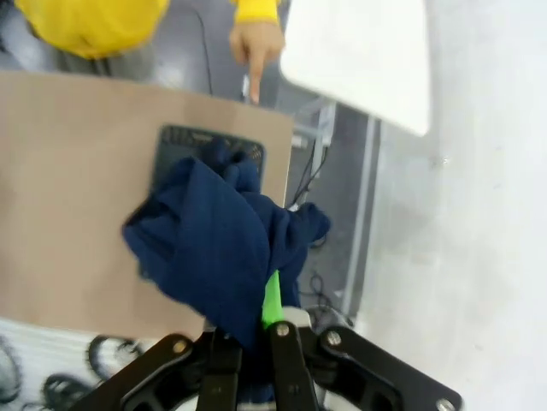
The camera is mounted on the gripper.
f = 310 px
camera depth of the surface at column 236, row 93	1637 mm
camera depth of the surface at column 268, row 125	766 mm
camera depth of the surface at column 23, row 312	539 mm
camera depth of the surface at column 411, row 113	969 mm
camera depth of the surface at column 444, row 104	1442 mm
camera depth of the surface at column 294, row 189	1763 mm
